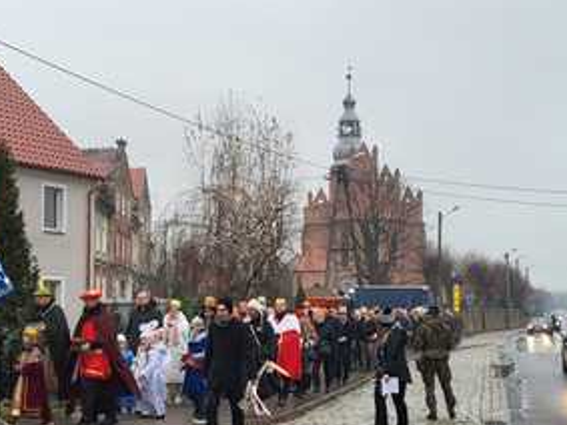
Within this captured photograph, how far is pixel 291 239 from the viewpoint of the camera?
35871mm

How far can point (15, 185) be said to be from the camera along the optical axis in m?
24.5

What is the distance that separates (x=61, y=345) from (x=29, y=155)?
635 inches

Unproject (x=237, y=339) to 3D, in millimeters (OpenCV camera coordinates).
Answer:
(-550, 1511, 11197)

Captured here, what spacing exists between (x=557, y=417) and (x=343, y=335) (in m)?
7.12

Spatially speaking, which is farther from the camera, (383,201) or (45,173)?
(383,201)

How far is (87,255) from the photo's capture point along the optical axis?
97.3 feet

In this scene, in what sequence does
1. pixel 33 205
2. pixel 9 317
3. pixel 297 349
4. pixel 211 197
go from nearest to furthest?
1. pixel 297 349
2. pixel 9 317
3. pixel 33 205
4. pixel 211 197

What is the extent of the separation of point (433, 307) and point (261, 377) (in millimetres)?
3040

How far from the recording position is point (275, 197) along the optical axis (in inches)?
1352

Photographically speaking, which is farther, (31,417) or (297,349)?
(297,349)

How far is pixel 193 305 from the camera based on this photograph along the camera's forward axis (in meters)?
27.5

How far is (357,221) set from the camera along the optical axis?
5266 centimetres

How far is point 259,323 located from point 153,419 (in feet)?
7.53

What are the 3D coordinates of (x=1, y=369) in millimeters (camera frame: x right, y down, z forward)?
(-4110, 2288, 13525)

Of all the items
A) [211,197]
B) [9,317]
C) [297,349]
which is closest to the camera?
[297,349]

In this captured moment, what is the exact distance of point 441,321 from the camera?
15285 millimetres

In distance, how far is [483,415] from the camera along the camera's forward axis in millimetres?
15459

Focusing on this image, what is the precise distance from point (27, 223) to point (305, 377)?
12181mm

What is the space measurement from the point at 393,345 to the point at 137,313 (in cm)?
467

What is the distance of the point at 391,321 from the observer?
529 inches

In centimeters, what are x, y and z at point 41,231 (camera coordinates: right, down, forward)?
(-719, 56, 2776)

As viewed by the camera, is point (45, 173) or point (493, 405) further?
point (45, 173)
